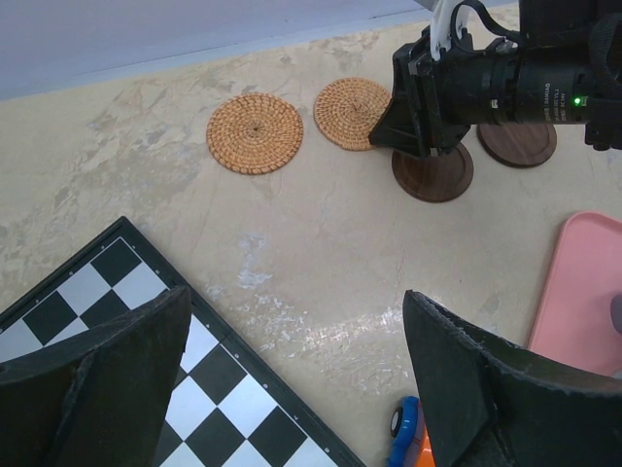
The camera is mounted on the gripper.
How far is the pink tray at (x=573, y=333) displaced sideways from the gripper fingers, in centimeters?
right by 25 centimeters

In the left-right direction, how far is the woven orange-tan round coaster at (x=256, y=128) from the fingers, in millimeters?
left by 58 millimeters

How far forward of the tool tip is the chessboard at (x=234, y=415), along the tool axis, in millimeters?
16 millimeters

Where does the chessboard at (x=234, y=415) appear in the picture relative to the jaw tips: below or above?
below

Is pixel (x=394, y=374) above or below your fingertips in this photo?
below

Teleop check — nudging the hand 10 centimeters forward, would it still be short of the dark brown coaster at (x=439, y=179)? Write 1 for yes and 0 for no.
1

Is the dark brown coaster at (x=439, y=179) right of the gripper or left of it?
right

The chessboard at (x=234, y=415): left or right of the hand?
left

